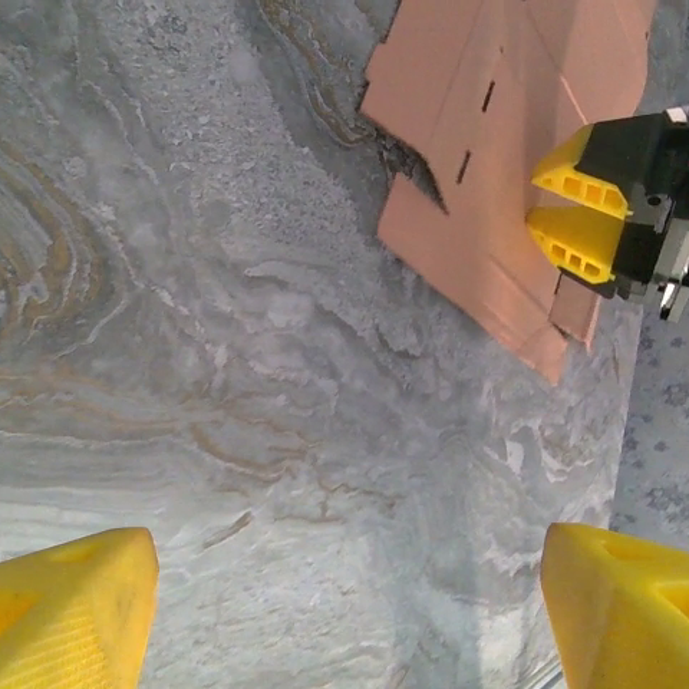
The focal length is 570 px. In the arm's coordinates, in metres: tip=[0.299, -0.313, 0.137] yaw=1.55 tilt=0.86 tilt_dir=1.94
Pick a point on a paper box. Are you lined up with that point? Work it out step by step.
Paper box: pixel (475, 144)
Where the gripper would land if it went straight down: (65, 418)
Error right in the picture ≈ 0.220 m
Error up in the picture ≈ 0.110 m
Picture right, in the arm's axes = (cos(yaw), sin(yaw)) = (cos(1.55), sin(1.55)) = (0.021, 1.000)
Picture up, in the arm's axes = (-sin(yaw), cos(yaw)) = (-1.000, 0.021)
Move = error right * picture right + error up * picture up = 0.220 * (0.021, 1.000) + 0.110 * (-1.000, 0.021) = (-0.105, 0.222) m
Target = tip + move = (0.299, -0.313) + (-0.105, 0.222) = (0.194, -0.091) m
Distance to move = sqrt((-0.105)^2 + 0.222^2) = 0.246 m
Lined up (within 0.02 m)? 0.246 >= 0.02, so no
